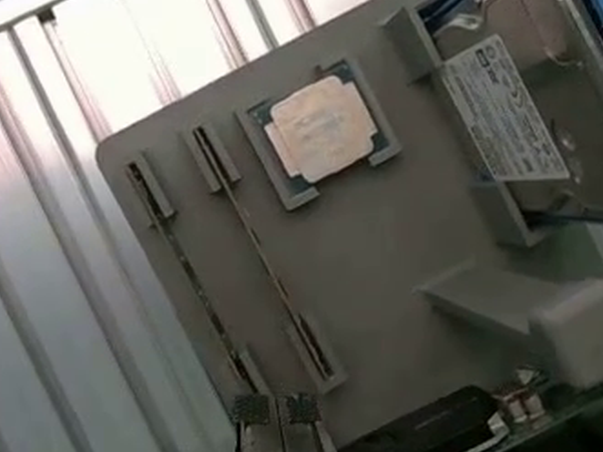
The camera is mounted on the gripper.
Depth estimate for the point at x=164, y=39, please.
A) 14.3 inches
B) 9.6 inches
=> A
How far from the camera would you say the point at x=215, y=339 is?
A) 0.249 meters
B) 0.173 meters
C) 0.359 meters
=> C
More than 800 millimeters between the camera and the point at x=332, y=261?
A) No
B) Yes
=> A
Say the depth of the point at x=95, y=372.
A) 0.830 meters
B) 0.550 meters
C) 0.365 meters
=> C
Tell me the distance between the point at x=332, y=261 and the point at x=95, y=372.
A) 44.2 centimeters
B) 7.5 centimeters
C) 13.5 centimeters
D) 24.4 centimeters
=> C
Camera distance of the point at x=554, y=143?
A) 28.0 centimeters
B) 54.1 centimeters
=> A
